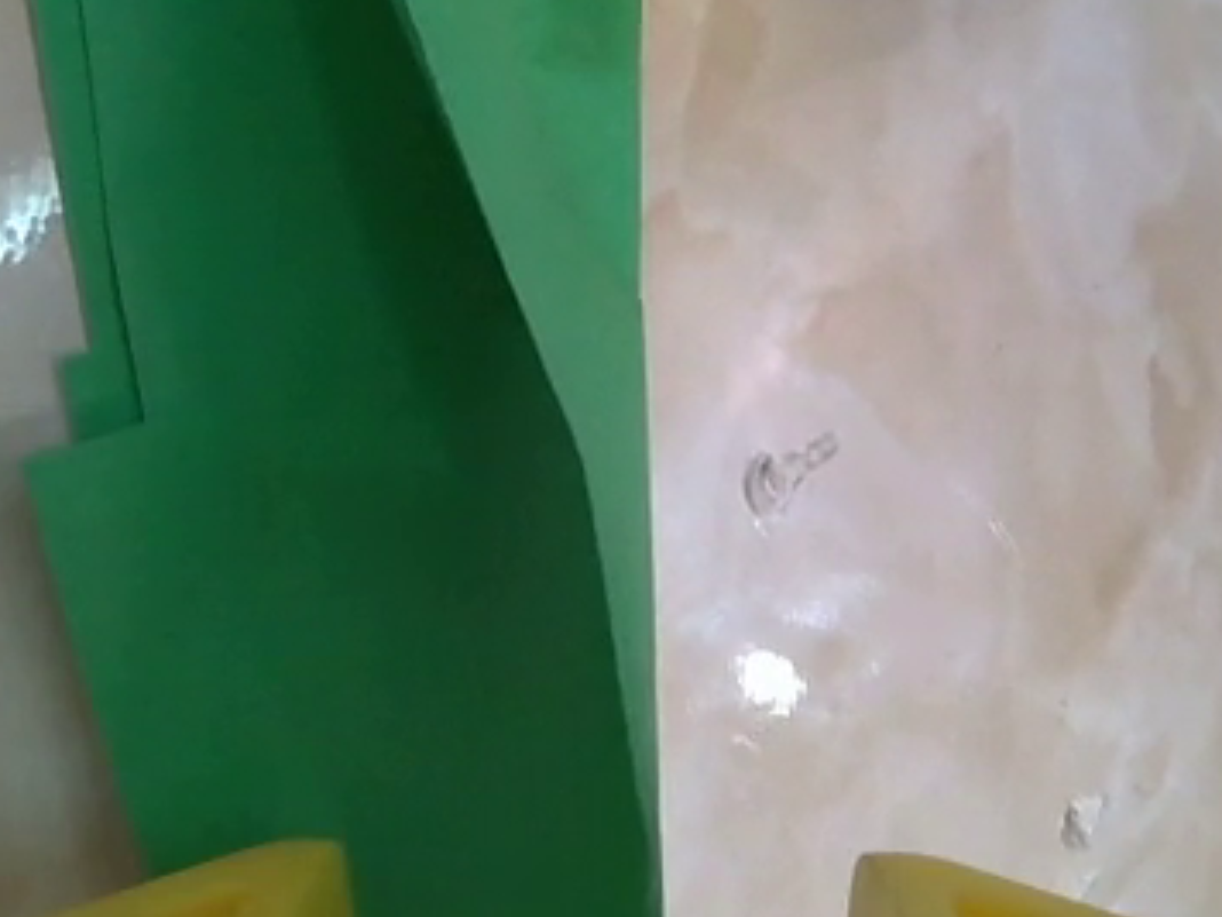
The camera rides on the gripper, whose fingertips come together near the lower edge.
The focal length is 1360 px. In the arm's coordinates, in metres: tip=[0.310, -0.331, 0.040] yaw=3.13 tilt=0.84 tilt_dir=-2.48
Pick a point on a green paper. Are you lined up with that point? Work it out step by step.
Green paper: pixel (327, 571)
Spot straight below the gripper: (467, 860)
Offset right in the image ≈ -0.010 m
Offset up in the image ≈ 0.023 m
Image right, in the arm's axes = (cos(yaw), sin(yaw)) = (cos(3.13), sin(3.13)) = (-1.000, 0.012)
Image up, in the arm's axes = (-sin(yaw), cos(yaw)) = (-0.012, -1.000)
Move = offset right × image right + offset up × image up = -0.010 × (-1.000, 0.012) + 0.023 × (-0.012, -1.000) = (0.010, -0.023) m
Goal = tip + move = (0.310, -0.331) + (0.010, -0.023) = (0.320, -0.354) m
Distance to move = √(0.010² + (-0.023)²) = 0.025 m
Lined up (within 0.02 m)? 0.025 ≥ 0.02, so no
